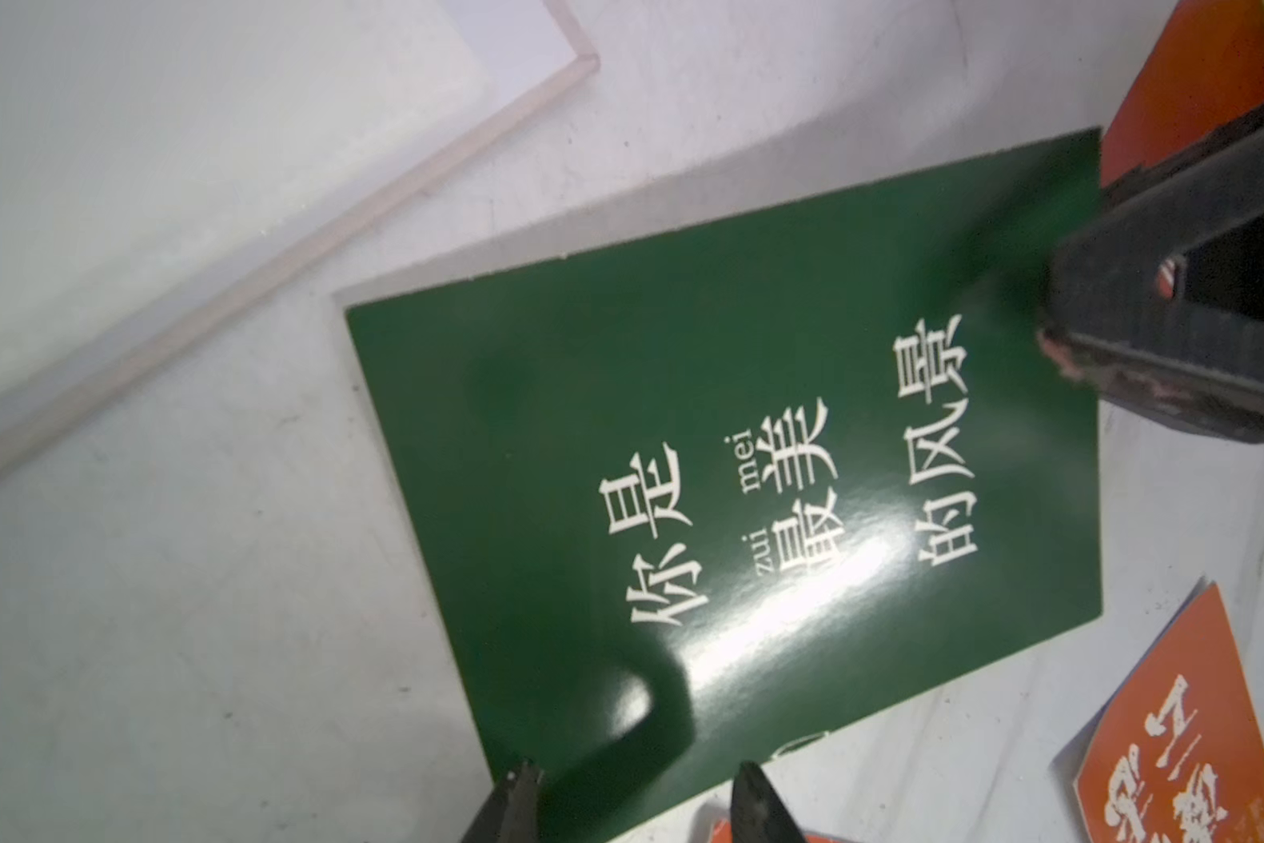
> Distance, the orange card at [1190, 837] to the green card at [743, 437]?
225 mm
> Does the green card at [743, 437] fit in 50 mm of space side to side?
no
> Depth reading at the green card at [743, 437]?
104 mm
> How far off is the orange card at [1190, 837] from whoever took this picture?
184 mm
